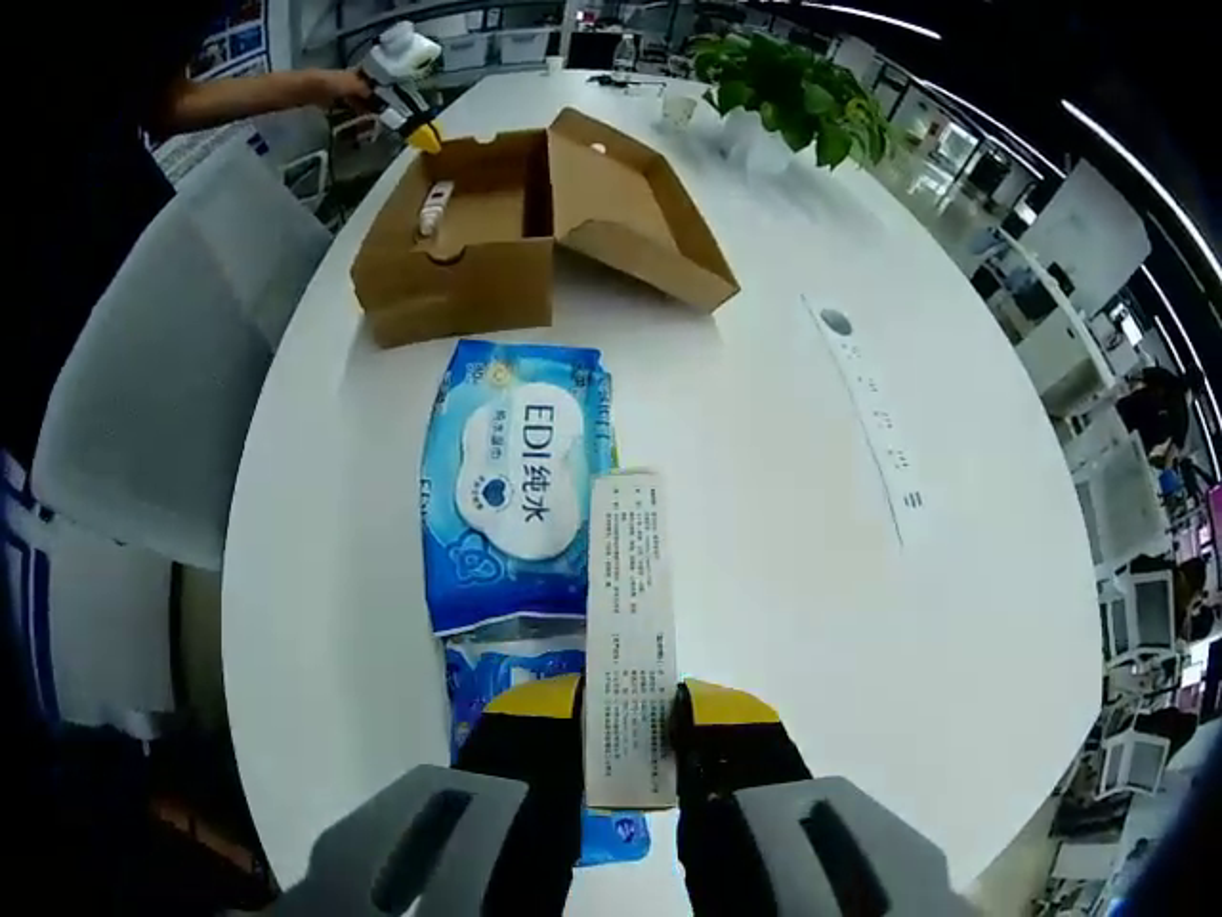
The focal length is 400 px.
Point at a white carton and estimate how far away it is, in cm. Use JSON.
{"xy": [631, 616], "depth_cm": 11.5}
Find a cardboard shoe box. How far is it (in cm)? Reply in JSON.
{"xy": [579, 186], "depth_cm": 29.5}
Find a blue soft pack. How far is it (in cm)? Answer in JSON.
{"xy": [520, 440], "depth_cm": 23.2}
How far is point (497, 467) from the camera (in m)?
0.224
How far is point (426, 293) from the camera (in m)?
0.246
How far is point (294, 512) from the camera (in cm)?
22.3
